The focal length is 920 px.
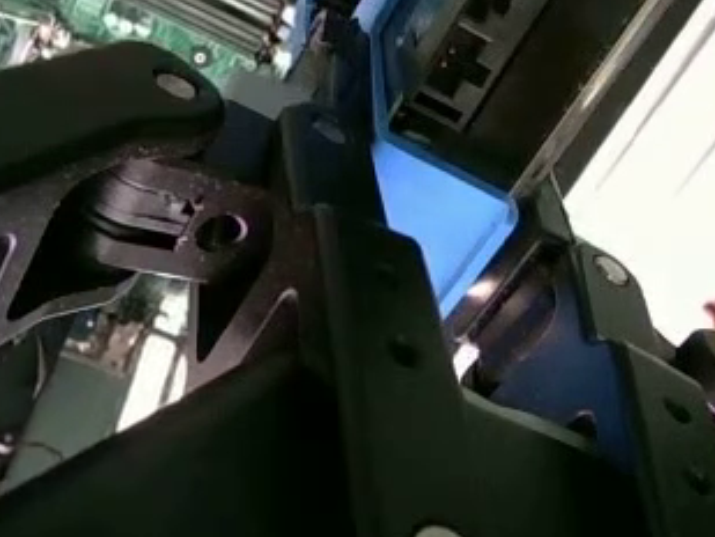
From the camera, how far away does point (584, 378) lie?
107 millimetres

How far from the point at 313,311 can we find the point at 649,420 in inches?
1.39

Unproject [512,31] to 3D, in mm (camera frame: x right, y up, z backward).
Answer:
(22, 34, -126)

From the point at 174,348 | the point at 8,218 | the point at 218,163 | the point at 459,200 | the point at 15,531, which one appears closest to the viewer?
the point at 15,531

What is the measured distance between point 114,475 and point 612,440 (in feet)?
0.167

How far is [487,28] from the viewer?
0.416 ft

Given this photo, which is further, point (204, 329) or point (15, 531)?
point (204, 329)

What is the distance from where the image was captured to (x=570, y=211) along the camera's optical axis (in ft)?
1.637

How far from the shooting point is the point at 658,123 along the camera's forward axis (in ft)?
1.538

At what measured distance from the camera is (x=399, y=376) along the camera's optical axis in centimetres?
8.1

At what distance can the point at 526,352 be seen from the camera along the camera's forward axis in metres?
0.125

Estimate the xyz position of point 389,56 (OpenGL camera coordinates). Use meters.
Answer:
(0.005, 0.034, -0.146)

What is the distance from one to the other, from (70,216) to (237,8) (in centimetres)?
33.5

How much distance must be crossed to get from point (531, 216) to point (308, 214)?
49mm

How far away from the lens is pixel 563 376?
11.2 cm

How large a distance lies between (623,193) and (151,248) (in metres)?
0.420

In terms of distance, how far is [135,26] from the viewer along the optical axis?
428 millimetres

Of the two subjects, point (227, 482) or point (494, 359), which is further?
point (494, 359)

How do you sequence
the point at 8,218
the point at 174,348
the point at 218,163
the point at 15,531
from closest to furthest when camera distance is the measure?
the point at 15,531
the point at 8,218
the point at 218,163
the point at 174,348

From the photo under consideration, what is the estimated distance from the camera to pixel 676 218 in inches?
19.67

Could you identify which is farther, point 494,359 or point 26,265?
point 494,359

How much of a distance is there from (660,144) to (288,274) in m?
0.420

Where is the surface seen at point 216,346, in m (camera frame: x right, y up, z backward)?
(-0.016, -0.009, -0.108)
